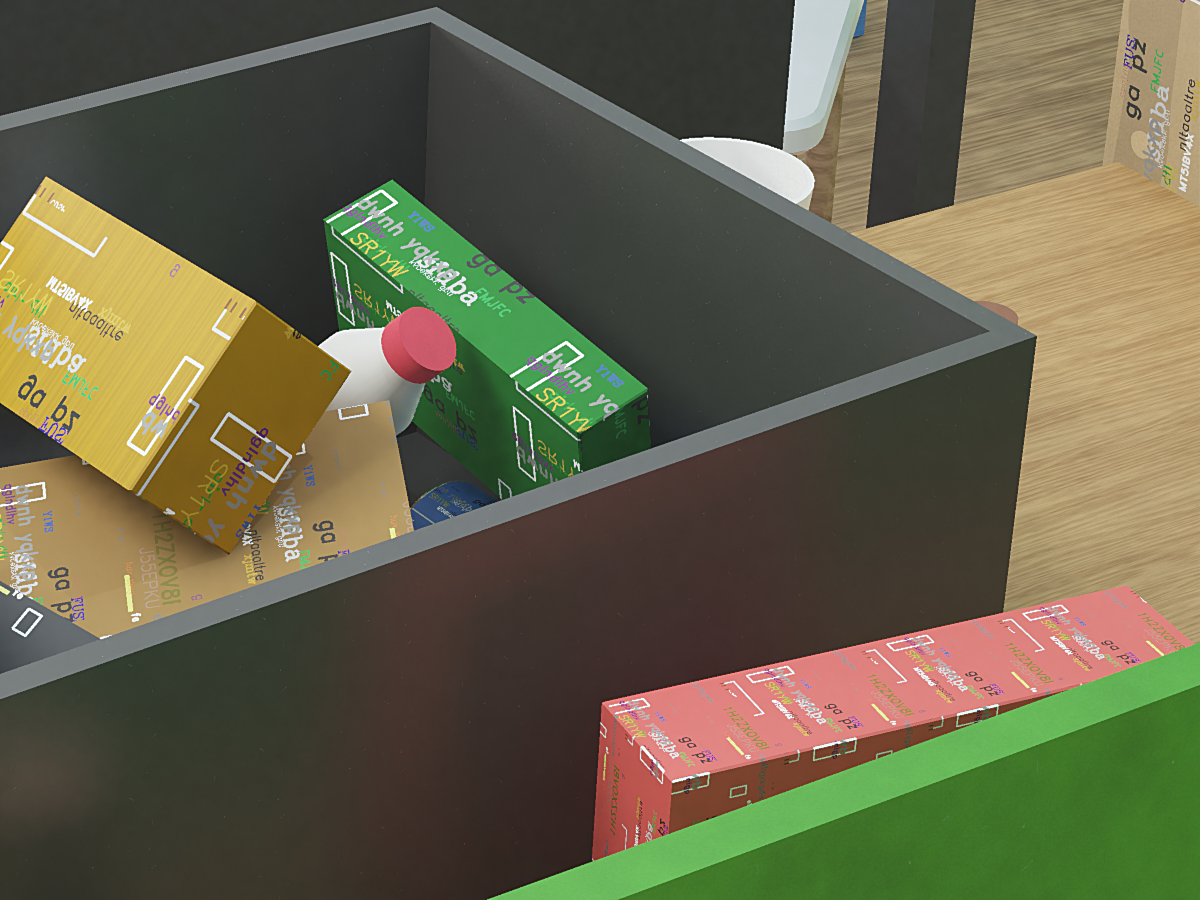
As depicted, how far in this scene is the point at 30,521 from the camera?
5.092 feet

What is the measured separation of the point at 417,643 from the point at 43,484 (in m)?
0.270

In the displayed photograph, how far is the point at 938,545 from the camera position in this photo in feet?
5.024

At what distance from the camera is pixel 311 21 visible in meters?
2.242

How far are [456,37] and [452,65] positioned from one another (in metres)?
0.015

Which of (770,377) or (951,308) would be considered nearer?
(951,308)

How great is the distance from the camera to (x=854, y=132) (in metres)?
3.947

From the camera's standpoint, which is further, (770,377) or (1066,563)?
(1066,563)

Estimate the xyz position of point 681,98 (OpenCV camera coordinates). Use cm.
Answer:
(5.2, -22.6, 244.0)

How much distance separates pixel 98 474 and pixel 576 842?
0.265 m

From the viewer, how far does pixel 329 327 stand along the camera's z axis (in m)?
1.804

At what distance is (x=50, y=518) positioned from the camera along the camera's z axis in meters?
1.552

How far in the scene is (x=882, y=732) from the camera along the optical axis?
136.5cm

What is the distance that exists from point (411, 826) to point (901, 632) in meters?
0.246

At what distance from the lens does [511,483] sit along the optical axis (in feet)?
5.484

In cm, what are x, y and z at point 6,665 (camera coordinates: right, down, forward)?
(-23.1, 8.4, 148.1)

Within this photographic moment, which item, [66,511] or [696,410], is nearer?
[66,511]
